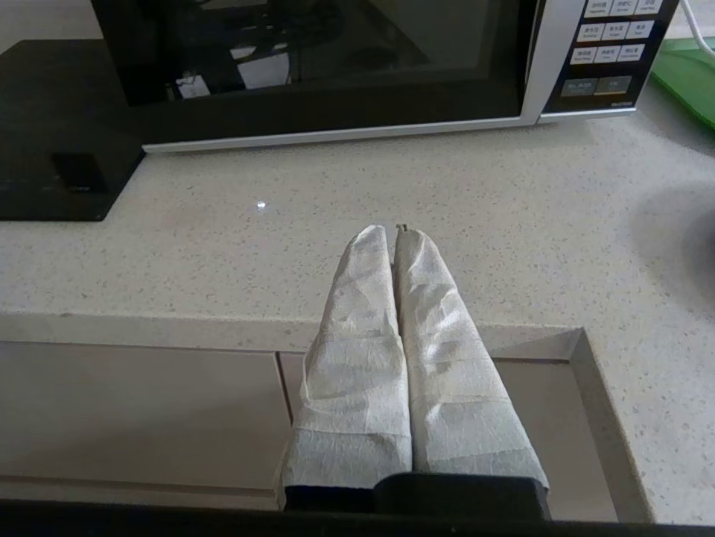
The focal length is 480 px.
Operator: Give an estimate of the distance between pixel <275, 311> and pixel <479, 236>.
(A) 6.7 inches
(B) 4.5 inches
Robot: A
Operator: How far apart are pixel <157, 328> and pixel <270, 129> in real space, point to point?
(A) 3.1 inches
(B) 8.8 inches
(C) 5.3 inches
Robot: B
Operator: Report the point-to-point distance between pixel <188, 206> and pixel <697, 300>.
(A) 27.1 inches
(B) 15.5 inches
Robot: B
Operator: Depth of pixel <479, 236> from the viewer?
(A) 8.5 inches
(B) 2.7 inches
(C) 15.1 inches
(D) 4.8 inches
Robot: C
Operator: Which of pixel <157, 328> and pixel <188, 206> is at the greater distance from the camera?
(A) pixel <157, 328>
(B) pixel <188, 206>
Robot: B
Operator: I want to know how far pixel <275, 311> is from the camera.
(A) 25.0 inches
(B) 13.0 inches
(C) 3.5 inches
(D) 6.8 inches
Robot: B
Operator: So how far away from us is pixel <270, 129> in this picture?
(A) 37.0 inches
(B) 26.0 inches
(C) 18.3 inches
Robot: C
Operator: Please tell me the depth of pixel <697, 300> as seen from the camera.
(A) 4.7 inches
(B) 13.1 inches
(C) 2.8 inches
(D) 7.9 inches
Robot: B
